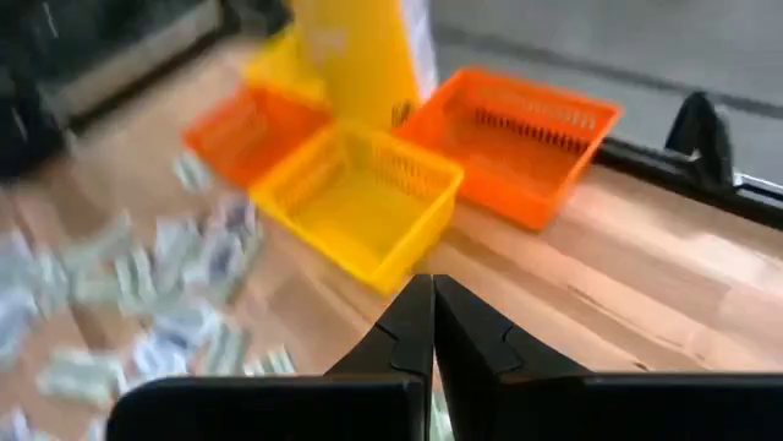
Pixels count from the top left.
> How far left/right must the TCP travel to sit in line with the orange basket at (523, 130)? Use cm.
11cm right
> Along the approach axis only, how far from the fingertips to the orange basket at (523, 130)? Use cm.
~28cm
